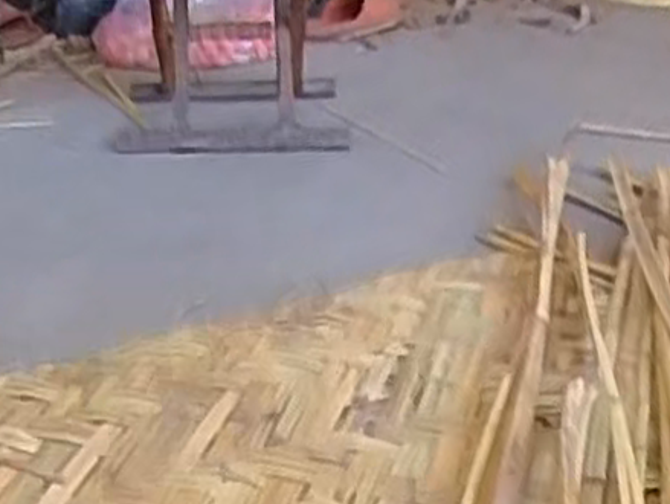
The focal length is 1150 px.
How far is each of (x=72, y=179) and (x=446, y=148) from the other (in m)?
0.464

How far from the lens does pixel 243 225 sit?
4.322ft

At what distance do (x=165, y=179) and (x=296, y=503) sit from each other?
64.5 cm

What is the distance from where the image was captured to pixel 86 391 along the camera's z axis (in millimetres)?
868

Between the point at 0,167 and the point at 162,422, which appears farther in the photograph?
the point at 0,167

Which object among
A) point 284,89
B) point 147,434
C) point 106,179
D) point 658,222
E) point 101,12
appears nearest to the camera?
point 147,434

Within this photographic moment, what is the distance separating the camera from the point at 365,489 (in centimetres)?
78.5

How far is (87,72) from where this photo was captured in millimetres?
1687

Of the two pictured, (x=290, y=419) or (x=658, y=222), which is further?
(x=658, y=222)

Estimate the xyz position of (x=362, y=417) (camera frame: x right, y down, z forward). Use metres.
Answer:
(0.020, 0.122, 0.856)

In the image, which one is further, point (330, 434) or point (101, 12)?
point (101, 12)

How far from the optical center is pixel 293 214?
1.342 metres

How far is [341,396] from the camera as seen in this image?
87.7 centimetres

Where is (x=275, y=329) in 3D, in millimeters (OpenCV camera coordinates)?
(-49, 64, 954)

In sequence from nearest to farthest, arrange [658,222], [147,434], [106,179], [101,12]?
[147,434], [658,222], [106,179], [101,12]

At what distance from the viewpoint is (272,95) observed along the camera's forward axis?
152.9cm

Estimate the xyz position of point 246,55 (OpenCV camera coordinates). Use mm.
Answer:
(-128, -283, 1653)

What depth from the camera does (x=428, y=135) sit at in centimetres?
145.1

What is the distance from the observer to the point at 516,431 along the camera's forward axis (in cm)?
79.0

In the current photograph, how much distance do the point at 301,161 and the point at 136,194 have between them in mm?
200

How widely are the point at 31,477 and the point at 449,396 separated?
31.8 centimetres

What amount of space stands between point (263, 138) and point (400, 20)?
0.568 m

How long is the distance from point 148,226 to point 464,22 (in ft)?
2.573
